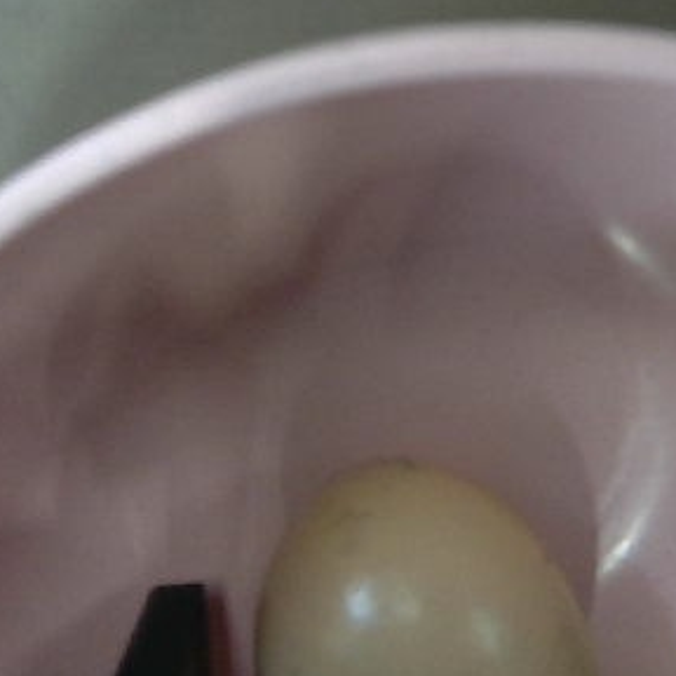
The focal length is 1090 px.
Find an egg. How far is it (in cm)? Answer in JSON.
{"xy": [423, 651], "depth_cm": 13.0}
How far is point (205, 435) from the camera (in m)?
0.15
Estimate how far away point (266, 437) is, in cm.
14.7
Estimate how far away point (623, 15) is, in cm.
13.3
